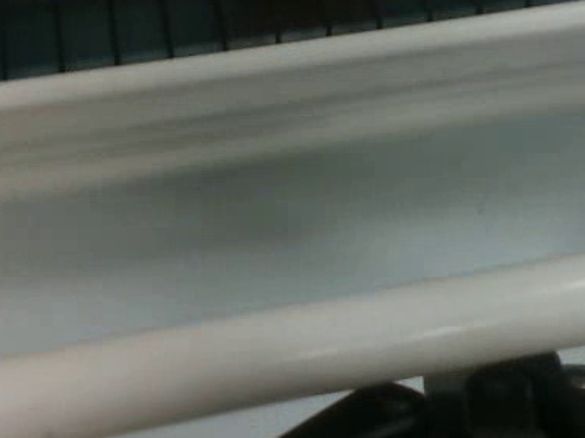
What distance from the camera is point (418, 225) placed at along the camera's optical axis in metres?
0.42

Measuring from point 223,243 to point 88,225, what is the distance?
0.06 meters

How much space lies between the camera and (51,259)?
415mm

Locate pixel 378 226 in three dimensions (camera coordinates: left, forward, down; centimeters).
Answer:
(-3.9, 42.3, 0.4)

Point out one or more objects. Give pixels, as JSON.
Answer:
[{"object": "handle bar", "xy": [350, 349]}]

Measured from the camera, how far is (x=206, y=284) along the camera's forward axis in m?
0.41

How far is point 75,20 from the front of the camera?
1.425ft

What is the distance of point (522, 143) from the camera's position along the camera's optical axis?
44.1cm

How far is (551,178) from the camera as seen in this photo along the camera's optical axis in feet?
1.42

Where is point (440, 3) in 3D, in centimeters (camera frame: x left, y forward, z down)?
(-7.0, 44.0, -10.3)

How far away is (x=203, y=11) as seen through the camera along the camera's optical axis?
0.44 meters

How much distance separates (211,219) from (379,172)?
3.20 inches

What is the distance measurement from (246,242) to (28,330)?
0.10m

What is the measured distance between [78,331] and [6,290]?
3.7 cm

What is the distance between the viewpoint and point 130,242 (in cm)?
41.8
